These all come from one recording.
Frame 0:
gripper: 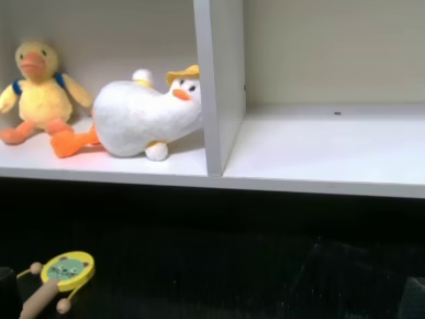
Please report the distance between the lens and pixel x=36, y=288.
325 millimeters
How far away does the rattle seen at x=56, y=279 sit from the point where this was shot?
317 millimeters
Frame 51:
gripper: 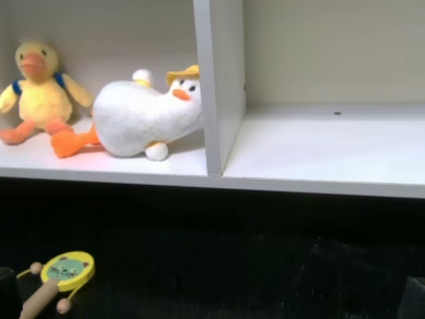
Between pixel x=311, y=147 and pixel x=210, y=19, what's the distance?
164 millimeters
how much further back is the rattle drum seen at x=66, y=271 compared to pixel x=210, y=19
61 millimeters
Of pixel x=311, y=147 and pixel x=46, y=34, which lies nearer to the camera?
pixel x=311, y=147
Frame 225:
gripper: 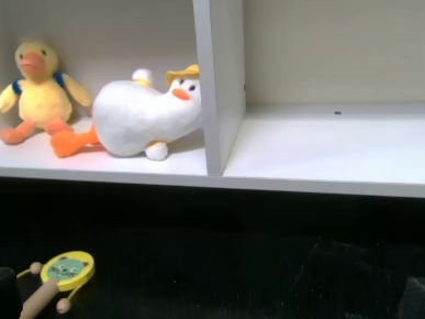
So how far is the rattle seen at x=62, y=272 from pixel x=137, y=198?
151 millimeters
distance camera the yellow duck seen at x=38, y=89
436 millimeters
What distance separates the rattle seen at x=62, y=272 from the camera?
328 millimeters
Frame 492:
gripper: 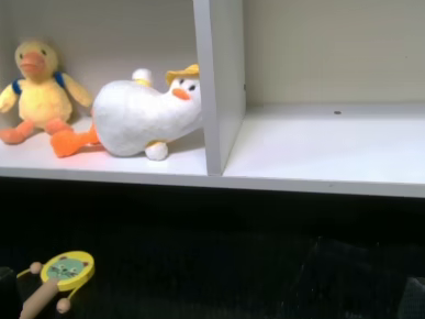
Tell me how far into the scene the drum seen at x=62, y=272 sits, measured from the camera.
327 millimeters
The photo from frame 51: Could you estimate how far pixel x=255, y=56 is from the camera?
468 millimeters
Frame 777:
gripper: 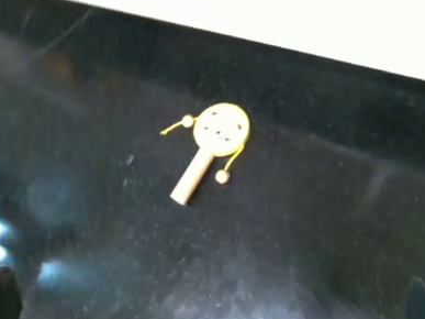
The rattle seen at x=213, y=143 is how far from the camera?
324 millimeters
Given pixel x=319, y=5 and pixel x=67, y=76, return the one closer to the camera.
pixel x=319, y=5
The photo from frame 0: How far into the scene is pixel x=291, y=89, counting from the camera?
480 millimeters
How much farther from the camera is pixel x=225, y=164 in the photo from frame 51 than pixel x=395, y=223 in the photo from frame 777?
57 millimeters
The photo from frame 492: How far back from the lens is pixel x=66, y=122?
468 millimeters
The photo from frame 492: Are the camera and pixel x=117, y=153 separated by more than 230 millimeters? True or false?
true
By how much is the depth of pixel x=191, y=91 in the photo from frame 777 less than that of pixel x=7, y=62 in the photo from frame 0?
104 millimeters
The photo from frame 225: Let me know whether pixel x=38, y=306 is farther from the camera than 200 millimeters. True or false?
true
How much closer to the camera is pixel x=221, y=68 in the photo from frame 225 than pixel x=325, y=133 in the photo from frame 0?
81 millimeters
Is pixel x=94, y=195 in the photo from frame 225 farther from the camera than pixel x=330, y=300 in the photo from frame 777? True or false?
true
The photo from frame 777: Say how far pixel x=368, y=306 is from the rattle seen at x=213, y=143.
175 millimeters
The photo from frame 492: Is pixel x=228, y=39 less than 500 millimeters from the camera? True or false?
true
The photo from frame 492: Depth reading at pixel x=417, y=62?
438 millimeters
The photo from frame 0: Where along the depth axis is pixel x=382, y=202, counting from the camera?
417 millimeters
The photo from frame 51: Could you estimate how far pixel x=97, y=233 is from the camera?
400 millimeters
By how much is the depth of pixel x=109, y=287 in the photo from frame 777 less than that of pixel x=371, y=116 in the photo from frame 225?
107 millimeters
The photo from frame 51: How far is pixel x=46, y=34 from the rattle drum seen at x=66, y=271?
318 millimeters
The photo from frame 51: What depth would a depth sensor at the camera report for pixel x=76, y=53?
476 millimeters
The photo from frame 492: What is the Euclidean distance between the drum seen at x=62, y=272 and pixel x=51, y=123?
190 millimeters
